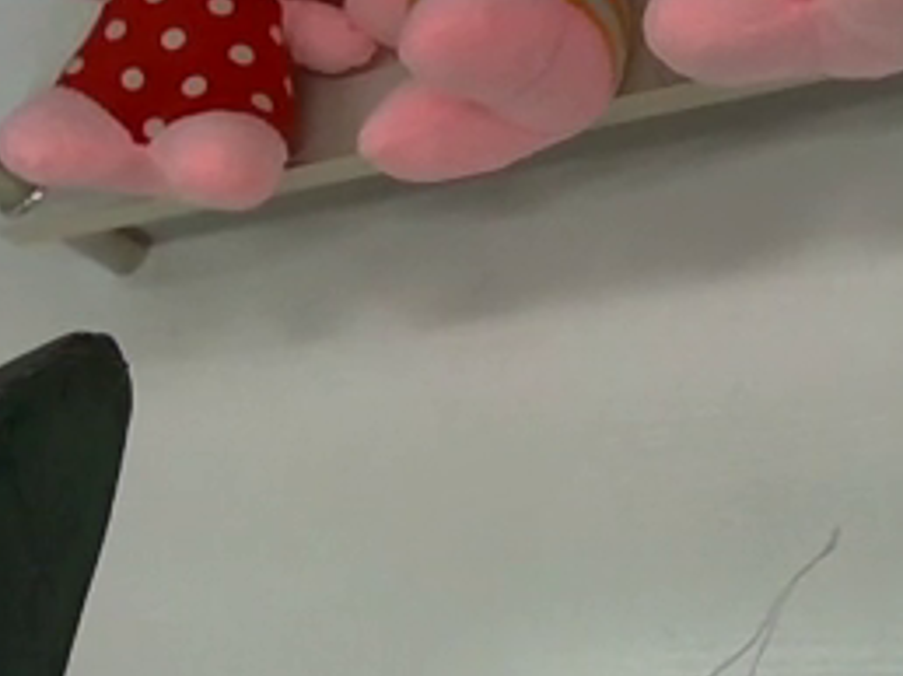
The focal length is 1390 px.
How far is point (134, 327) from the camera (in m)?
0.618
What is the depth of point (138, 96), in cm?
48.4
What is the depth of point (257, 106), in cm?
48.6
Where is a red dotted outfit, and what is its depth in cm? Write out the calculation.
Position in the image: (190, 40)
Edges: (90, 38), (286, 43)
Size in the image = √((286 - 90)² + (43 - 38)²) = 196 px
Physical size ≈ 6.9 cm
Distance from the camera = focal length × physical size / size in the image = 1390 × 6.9 / 196 = 48.9 cm
